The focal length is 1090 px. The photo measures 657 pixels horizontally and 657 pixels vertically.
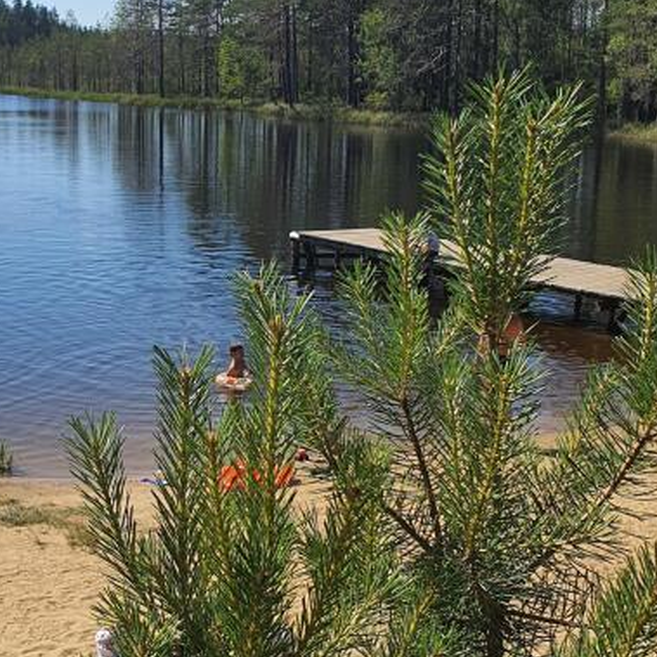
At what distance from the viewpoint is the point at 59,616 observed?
10.4 meters

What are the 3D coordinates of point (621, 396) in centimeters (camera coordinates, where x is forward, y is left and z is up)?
(221, -58, -13)

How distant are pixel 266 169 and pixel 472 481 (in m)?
53.4

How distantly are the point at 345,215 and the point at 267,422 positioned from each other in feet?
126

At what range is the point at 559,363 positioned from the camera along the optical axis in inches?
908

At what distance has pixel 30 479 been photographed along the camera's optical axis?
1597cm

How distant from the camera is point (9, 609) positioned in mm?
10565

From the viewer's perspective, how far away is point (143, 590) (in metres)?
2.01

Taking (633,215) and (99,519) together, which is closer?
(99,519)

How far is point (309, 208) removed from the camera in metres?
41.9

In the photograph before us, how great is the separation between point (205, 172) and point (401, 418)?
5383 cm

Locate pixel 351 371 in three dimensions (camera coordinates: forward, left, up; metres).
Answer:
(2.31, -0.05, -0.09)

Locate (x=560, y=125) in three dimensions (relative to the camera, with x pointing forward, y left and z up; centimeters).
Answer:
(207, -43, 38)

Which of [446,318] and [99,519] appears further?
[446,318]

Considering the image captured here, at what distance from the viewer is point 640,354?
85.2 inches

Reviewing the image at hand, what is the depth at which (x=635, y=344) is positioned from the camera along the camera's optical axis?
224 centimetres

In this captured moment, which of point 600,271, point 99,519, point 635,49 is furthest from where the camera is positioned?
point 635,49

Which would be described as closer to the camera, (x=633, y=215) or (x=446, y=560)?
(x=446, y=560)

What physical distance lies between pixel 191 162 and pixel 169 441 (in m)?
59.4

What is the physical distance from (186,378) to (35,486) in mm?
14454

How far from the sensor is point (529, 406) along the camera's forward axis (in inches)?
86.7

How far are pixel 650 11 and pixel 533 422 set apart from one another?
2845 inches

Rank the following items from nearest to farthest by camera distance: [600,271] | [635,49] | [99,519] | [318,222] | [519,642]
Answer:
1. [99,519]
2. [519,642]
3. [600,271]
4. [318,222]
5. [635,49]
